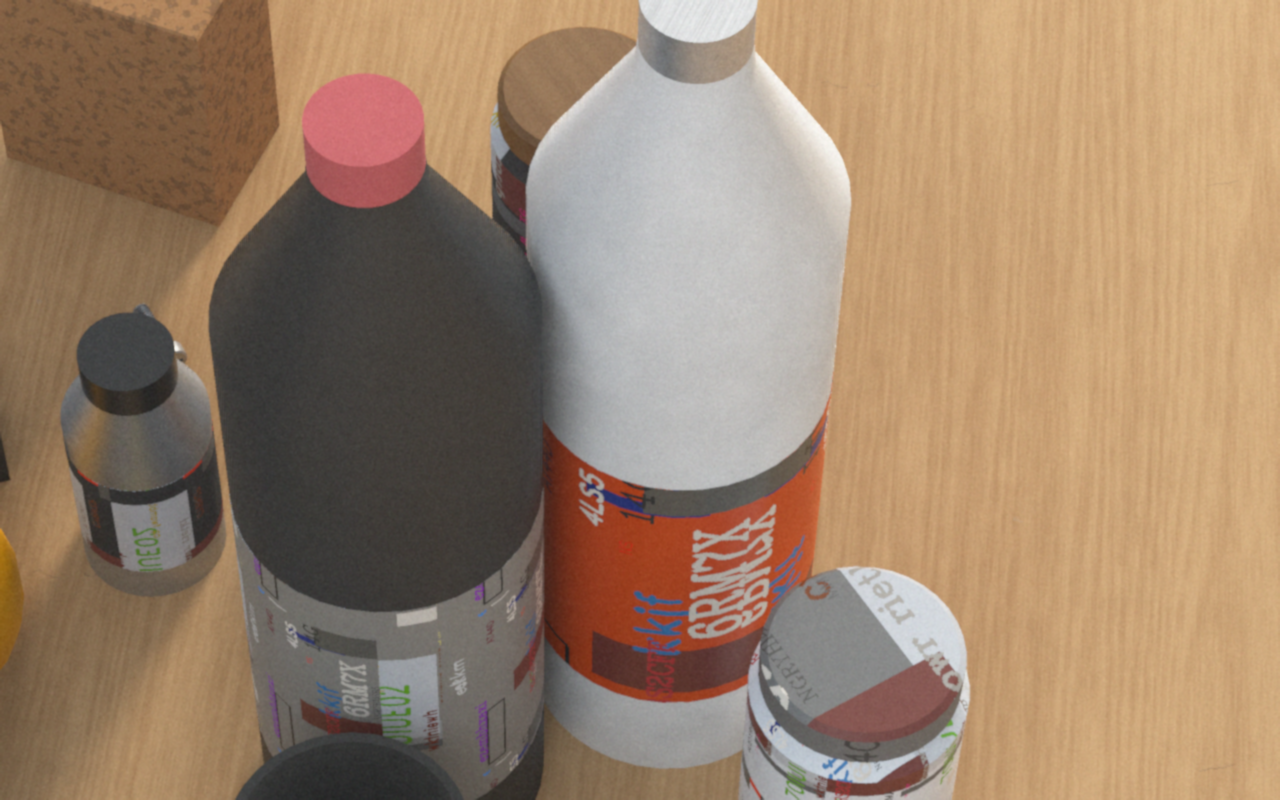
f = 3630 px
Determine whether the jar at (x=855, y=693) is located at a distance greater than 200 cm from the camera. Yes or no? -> no
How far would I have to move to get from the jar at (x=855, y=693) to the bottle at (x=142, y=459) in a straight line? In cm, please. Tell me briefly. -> Approximately 25 cm.
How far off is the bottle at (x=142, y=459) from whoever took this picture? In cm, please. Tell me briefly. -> Around 112 cm.
